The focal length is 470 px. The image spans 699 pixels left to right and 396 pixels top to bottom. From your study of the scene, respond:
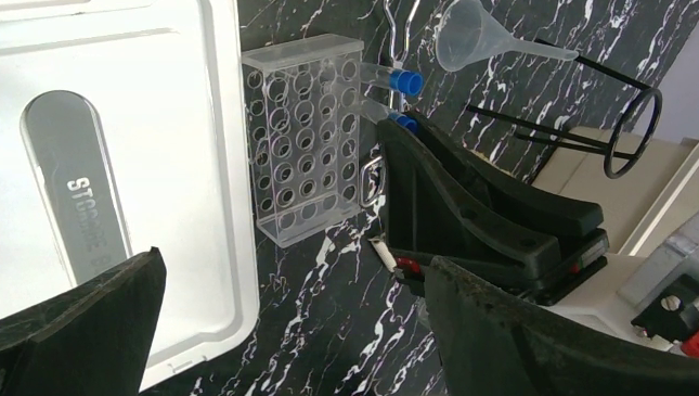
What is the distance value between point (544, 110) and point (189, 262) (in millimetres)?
452

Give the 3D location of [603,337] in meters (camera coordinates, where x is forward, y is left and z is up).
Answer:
(0.086, -0.044, -0.024)

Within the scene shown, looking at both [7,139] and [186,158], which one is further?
[186,158]

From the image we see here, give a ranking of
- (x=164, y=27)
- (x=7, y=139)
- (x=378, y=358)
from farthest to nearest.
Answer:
(x=378, y=358)
(x=164, y=27)
(x=7, y=139)

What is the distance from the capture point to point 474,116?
1.593ft

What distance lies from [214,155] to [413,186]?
12.5 centimetres

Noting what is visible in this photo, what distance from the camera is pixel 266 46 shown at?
298 millimetres

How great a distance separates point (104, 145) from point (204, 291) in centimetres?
13.4

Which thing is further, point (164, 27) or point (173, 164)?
point (173, 164)

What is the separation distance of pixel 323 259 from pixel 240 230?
0.12m

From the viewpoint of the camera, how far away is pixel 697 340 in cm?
19.8

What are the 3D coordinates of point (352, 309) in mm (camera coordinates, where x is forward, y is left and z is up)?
(488, -2, -115)

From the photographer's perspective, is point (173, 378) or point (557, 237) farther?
point (173, 378)

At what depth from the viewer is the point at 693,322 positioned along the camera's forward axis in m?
0.19

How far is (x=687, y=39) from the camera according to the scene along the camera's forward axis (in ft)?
2.65

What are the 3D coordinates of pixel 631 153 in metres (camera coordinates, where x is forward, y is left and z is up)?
(0.565, -0.318, 0.050)

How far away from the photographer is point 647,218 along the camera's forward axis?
20.33 inches

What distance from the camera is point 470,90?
0.46 meters

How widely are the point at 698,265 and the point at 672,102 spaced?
2.422ft

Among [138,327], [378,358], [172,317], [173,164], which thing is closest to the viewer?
[138,327]

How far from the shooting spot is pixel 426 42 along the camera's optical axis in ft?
1.29

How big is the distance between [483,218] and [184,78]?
178 millimetres

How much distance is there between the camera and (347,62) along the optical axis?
33.2cm
